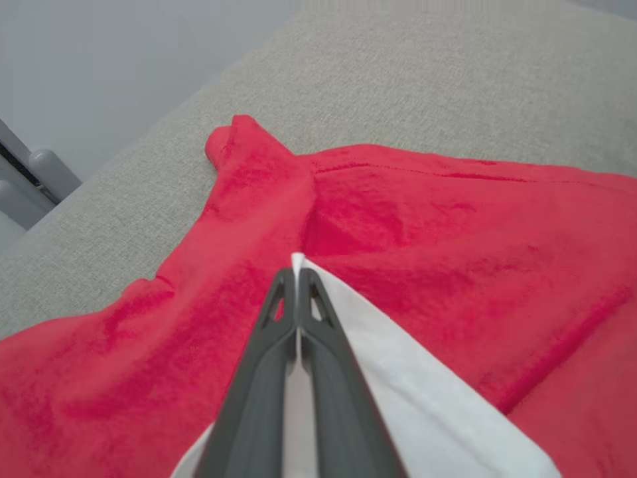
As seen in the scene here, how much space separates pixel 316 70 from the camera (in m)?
0.29

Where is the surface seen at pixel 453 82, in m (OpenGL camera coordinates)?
(0.107, 0.124, -0.266)

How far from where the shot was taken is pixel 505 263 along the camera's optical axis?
160mm

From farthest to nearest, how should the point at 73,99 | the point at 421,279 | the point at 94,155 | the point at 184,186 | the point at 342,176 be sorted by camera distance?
1. the point at 94,155
2. the point at 73,99
3. the point at 184,186
4. the point at 342,176
5. the point at 421,279

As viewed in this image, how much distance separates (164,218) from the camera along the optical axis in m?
0.21

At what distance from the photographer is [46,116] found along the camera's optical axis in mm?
451

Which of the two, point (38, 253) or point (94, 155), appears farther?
point (94, 155)

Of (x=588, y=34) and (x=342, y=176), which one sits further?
(x=588, y=34)

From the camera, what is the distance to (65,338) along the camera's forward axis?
0.445 ft

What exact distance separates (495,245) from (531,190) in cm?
4.8

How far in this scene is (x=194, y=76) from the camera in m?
0.64

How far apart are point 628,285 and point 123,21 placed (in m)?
0.66

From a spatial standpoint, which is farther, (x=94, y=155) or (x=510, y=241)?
(x=94, y=155)

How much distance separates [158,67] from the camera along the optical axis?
0.57m

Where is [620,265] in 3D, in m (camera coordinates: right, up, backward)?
(0.144, -0.013, -0.156)

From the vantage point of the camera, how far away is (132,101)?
55.1 centimetres

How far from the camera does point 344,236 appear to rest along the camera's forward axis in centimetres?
17.9

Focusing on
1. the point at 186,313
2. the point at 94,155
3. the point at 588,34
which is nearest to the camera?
the point at 186,313

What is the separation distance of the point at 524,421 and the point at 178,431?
0.442 ft

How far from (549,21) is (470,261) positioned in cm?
31.6

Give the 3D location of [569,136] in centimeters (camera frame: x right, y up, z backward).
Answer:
(17.3, 7.1, -22.9)

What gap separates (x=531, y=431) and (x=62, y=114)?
2.080 feet

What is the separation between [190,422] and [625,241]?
0.715 ft
